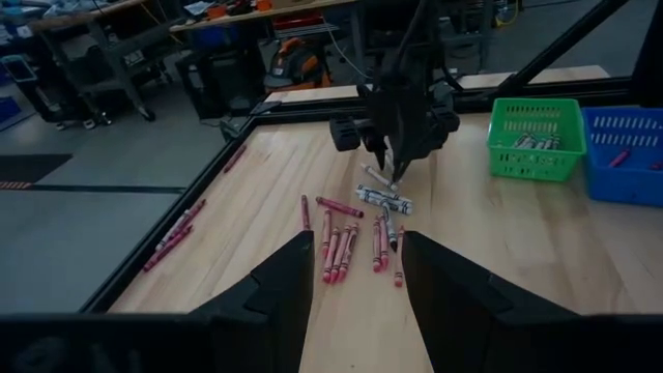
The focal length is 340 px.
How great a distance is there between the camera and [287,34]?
11.576 ft

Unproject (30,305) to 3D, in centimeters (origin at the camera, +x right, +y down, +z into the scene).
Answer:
(-147.5, 56.3, 161.8)

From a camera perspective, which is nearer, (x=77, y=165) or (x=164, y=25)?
(x=77, y=165)

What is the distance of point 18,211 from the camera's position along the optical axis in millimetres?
2372

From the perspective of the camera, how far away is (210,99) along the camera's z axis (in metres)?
2.93

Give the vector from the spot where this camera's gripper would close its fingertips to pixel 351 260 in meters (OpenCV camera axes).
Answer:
(0.012, 0.068, 0.301)

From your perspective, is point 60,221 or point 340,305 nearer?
point 340,305

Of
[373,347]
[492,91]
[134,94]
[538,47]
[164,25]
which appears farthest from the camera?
[164,25]

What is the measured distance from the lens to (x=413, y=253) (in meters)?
0.09

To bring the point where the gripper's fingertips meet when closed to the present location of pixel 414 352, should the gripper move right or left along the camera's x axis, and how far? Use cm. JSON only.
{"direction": "right", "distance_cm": 6.5}

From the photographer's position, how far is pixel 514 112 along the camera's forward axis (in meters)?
0.54

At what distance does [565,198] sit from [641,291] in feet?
0.45

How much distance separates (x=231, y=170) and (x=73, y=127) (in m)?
3.98

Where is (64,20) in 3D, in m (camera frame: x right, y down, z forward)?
(-2.260, -1.423, 2.792)

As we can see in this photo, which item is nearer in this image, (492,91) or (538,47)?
(492,91)

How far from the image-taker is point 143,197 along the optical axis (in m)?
2.21

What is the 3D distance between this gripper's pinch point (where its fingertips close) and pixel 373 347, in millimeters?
252

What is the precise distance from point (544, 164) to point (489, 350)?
45.0 centimetres

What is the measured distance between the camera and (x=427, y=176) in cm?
51.0

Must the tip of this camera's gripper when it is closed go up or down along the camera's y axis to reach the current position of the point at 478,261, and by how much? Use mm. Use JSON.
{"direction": "down", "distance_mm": 62}

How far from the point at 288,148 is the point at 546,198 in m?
0.44

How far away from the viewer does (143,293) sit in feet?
1.41

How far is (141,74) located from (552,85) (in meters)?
4.26

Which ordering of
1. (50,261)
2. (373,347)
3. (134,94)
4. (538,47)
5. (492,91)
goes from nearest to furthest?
1. (373,347)
2. (492,91)
3. (50,261)
4. (538,47)
5. (134,94)

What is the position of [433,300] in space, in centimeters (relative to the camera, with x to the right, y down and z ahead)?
(2.5, 2.7, 8.2)

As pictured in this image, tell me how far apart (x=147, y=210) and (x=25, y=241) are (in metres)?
0.77

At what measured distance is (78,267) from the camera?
176.8cm
